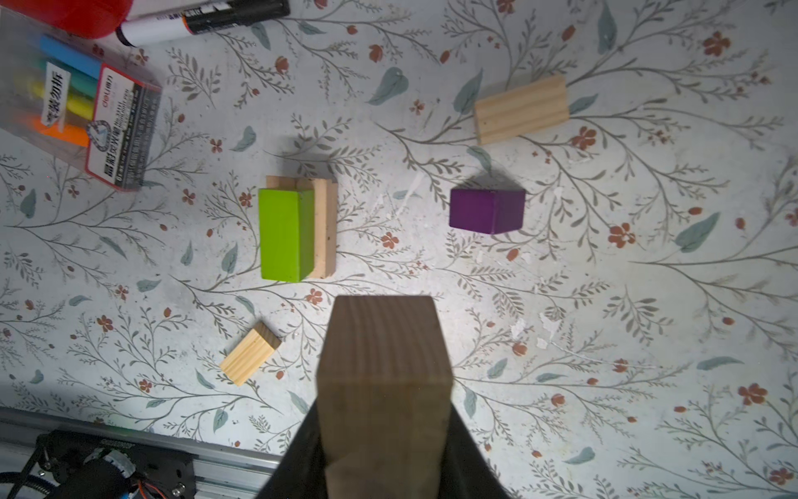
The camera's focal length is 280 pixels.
> Guess the length of the pale wood block at (259, 344). Use mm. Tell me briefly.
Somewhere around 63 millimeters.
> Edge to edge, how wide is the pale wood block at (259, 344)? Use mm. Tell me briefly.
29 millimeters wide.
> what length is the purple block at (488, 212)
Use mm. Answer in a sentence.
I'd guess 56 millimeters.
> Which is nearer to the camera, would you say: the pale wood block at (259, 344) or the purple block at (488, 212)? Tell me briefly.
Going with the purple block.
> Can you measure the green block at (284, 206) to the pale wood block at (259, 344)? Use mm. Tell me briefly.
About 147 millimeters.
